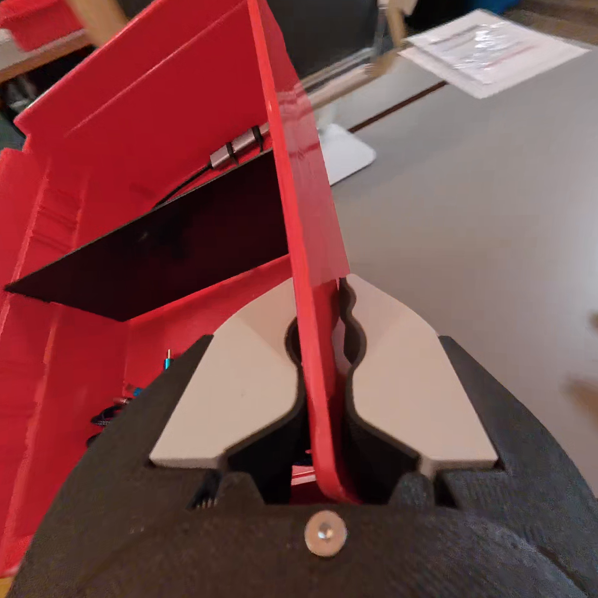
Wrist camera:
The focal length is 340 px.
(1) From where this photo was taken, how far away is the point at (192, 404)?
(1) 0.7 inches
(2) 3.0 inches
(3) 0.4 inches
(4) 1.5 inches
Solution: (2)
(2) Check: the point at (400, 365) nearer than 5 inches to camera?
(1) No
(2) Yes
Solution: (2)
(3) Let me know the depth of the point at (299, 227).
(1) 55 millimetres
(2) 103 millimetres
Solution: (2)
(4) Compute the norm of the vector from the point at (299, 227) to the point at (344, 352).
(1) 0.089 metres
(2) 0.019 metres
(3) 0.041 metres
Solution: (3)
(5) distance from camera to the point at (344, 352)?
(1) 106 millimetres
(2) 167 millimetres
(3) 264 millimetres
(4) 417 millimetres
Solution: (1)
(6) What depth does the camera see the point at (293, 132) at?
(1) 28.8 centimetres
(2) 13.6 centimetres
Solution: (2)
